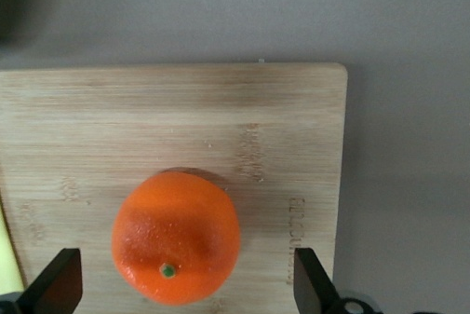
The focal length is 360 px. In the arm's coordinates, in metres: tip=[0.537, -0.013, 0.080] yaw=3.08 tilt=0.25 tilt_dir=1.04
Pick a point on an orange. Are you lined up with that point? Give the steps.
Orange: pixel (176, 226)
Going straight down, the gripper lands at: (197, 224)
Offset right in the image ~ -0.011 m
Offset up in the image ~ -0.001 m
Image right, in the arm's axes = (cos(yaw), sin(yaw)) = (cos(3.08), sin(3.08)) = (-0.998, 0.062)
Image up, in the arm's axes = (-sin(yaw), cos(yaw)) = (-0.062, -0.998)
Move = offset right * image right + offset up * image up = -0.011 * (-0.998, 0.062) + (-0.001) * (-0.062, -0.998) = (0.011, 0.000) m
Goal = tip + move = (0.537, -0.013) + (0.011, 0.000) = (0.548, -0.013) m
Distance to move = sqrt(0.011**2 + 0.000**2) = 0.011 m
Lined up (within 0.02 m)? 0.011 < 0.02, so yes
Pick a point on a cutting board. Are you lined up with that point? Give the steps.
Cutting board: pixel (79, 136)
Going straight down, the gripper lands at: (197, 224)
Offset right in the image ~ -0.083 m
Offset up in the image ~ 0.029 m
Image right, in the arm's axes = (cos(yaw), sin(yaw)) = (cos(3.08), sin(3.08)) = (-0.998, 0.062)
Image up, in the arm's axes = (-sin(yaw), cos(yaw)) = (-0.062, -0.998)
Move = offset right * image right + offset up * image up = -0.083 * (-0.998, 0.062) + 0.029 * (-0.062, -0.998) = (0.081, -0.034) m
Goal = tip + move = (0.537, -0.013) + (0.081, -0.034) = (0.618, -0.047) m
Distance to move = sqrt(0.081**2 + (-0.034)**2) = 0.088 m
Lined up (within 0.02 m)? 0.088 >= 0.02, so no
